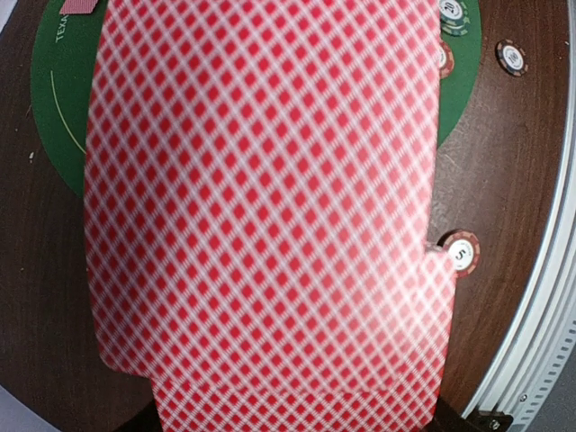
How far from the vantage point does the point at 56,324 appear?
249 mm

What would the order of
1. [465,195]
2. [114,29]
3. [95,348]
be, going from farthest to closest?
[95,348]
[465,195]
[114,29]

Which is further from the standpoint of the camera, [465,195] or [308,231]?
[465,195]

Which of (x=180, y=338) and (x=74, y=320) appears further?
(x=74, y=320)

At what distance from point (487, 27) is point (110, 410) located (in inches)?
22.60

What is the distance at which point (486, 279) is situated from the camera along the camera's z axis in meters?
0.24

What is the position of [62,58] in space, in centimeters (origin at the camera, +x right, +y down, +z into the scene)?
(-24.5, -17.6, 22.0)

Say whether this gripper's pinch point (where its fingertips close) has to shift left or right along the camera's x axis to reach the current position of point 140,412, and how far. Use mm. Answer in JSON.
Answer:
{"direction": "left", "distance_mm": 40}

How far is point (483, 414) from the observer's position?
0.25m

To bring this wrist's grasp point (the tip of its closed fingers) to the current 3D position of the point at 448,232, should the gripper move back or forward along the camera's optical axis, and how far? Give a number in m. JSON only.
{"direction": "forward", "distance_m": 0.139}

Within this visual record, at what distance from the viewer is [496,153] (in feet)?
0.74

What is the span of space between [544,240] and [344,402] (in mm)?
295

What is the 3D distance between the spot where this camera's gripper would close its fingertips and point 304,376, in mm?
45

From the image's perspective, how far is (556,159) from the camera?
223 mm

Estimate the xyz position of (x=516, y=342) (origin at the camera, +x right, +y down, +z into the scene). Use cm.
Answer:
(22.9, 12.2, 24.1)

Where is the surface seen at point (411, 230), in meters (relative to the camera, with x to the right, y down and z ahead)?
(0.021, 0.001, 0.053)

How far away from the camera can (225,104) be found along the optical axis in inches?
1.91

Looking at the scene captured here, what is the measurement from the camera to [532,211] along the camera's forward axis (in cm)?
22.9

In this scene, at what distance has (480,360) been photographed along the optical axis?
244mm

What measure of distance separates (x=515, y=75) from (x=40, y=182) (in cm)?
48.6

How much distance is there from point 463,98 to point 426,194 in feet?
0.76

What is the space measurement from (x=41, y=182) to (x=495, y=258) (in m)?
0.45

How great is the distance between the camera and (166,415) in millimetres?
55

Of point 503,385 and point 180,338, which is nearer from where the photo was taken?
point 180,338

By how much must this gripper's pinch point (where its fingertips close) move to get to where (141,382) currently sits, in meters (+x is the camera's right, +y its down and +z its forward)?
(-0.157, 0.107, 0.159)

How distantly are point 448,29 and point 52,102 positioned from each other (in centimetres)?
39.1

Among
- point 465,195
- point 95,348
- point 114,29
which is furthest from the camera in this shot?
point 95,348
